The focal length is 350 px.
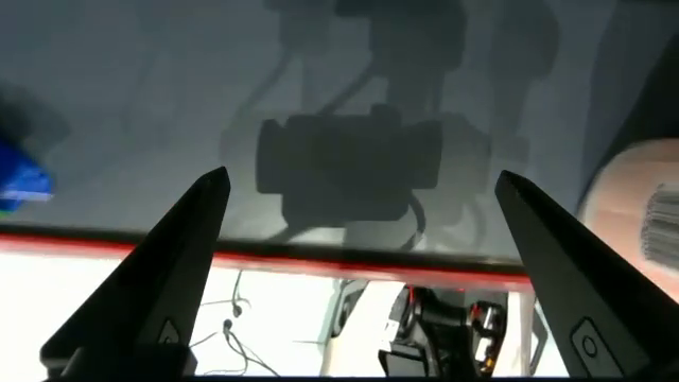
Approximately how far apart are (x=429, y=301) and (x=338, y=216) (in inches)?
2.87

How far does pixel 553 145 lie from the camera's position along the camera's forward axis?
17.3cm

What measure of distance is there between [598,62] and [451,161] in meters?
0.083

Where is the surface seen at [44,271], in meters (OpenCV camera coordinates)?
(-0.177, 0.045, 0.208)

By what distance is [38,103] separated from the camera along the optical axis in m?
0.175

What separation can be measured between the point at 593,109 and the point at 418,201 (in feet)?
0.313

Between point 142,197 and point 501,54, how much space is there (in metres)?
0.193

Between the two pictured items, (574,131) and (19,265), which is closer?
(574,131)

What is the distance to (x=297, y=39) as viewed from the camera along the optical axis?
16.7 cm

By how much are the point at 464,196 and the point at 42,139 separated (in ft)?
0.714

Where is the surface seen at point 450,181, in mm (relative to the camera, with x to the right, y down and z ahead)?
(56, -7, 177)

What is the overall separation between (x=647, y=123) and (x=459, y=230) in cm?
10.4

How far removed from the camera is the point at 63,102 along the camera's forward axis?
174mm

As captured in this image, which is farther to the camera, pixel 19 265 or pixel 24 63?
pixel 19 265

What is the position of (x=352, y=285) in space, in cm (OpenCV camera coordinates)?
(0.7, 5.1, 19.6)

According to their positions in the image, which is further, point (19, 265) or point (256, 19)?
point (19, 265)

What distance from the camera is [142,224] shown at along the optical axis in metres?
0.185

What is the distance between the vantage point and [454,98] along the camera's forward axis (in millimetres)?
171

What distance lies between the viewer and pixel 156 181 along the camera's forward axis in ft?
0.588

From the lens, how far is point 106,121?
175 millimetres

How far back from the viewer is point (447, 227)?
181 millimetres
